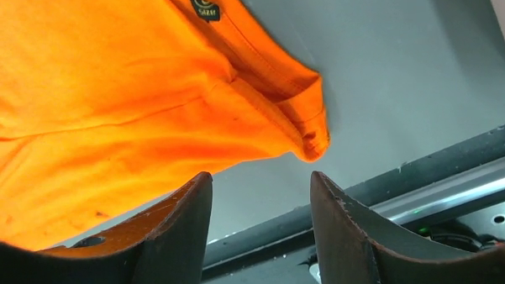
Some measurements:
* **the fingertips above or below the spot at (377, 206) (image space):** above
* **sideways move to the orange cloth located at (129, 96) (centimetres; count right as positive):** -9
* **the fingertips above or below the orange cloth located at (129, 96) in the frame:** below
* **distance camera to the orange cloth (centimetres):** 23
